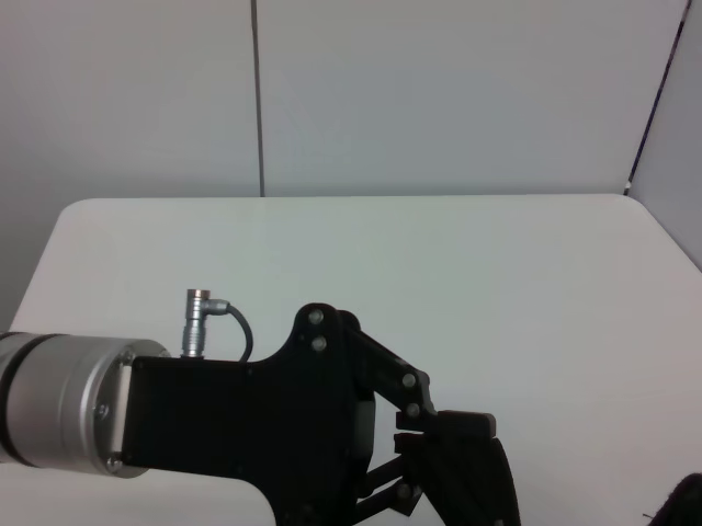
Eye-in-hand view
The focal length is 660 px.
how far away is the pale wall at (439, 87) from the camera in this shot 25.3 inches
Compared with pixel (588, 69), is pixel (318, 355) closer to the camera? Yes
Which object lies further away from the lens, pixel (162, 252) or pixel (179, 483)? Pixel (162, 252)
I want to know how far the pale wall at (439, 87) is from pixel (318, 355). 18.7 inches
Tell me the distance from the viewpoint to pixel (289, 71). 24.4 inches
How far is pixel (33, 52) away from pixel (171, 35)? 4.8 inches
